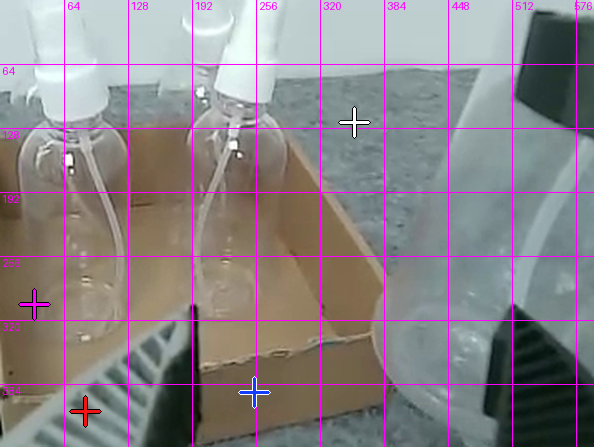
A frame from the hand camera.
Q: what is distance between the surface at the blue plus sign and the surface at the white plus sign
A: That's roughly 30.1 centimeters.
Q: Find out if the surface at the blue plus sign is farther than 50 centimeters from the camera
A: no
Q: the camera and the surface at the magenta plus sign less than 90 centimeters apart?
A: yes
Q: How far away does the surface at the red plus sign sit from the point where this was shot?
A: The surface at the red plus sign sits about 9.8 centimeters away.
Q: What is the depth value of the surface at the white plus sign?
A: Approximately 56.3 centimeters.
